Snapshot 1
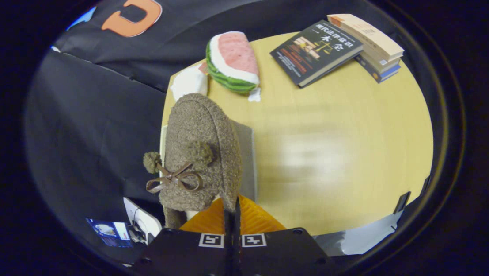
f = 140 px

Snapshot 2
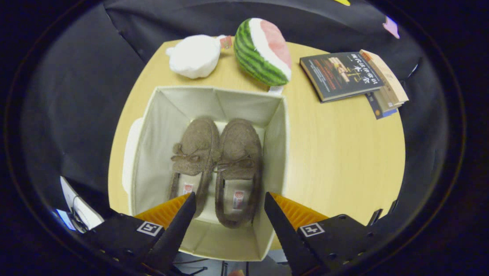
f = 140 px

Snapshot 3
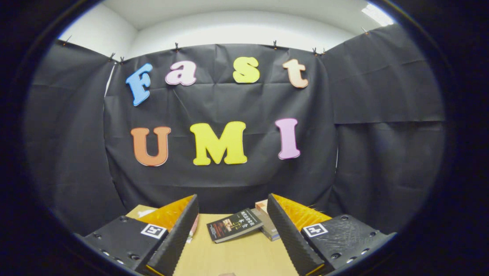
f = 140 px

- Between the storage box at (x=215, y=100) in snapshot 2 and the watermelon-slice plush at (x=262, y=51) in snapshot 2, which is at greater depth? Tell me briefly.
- My answer is the watermelon-slice plush.
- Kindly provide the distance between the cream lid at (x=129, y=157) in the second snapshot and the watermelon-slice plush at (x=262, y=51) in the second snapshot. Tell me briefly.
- ~469mm
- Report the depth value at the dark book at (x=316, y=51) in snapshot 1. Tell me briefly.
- I'd say 287mm.
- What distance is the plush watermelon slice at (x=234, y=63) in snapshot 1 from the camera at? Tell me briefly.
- Close to 344mm.
